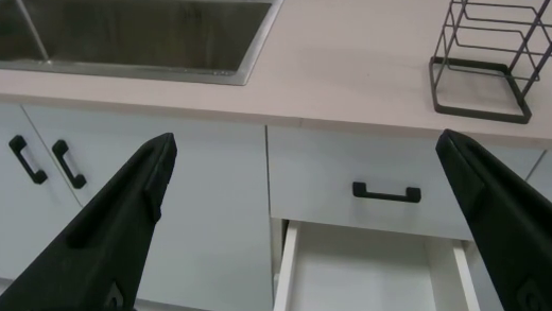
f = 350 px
How far from the camera would you say point (x=171, y=234) is? Use centimetres. Reply in plain English.
Answer:
The depth is 71.5 cm.
Is it point (x=379, y=31) or point (x=182, y=75) that's closer to the camera? Reply in plain English.
Answer:
Point (x=182, y=75), by the look of it.
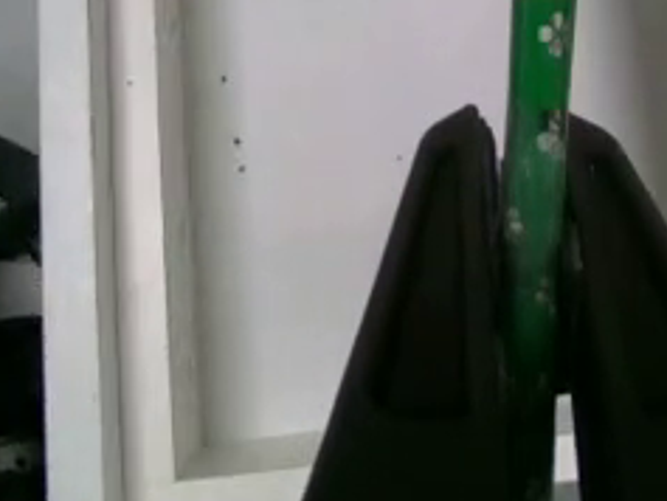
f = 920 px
How far from the camera would you say point (x=153, y=499) is? Use centimetres. Reply in plain English.
Answer:
The depth is 34.8 cm.
Is it point (x=23, y=66) or point (x=105, y=251) that's closer to the camera? Reply in plain English.
Answer:
Point (x=105, y=251), by the look of it.
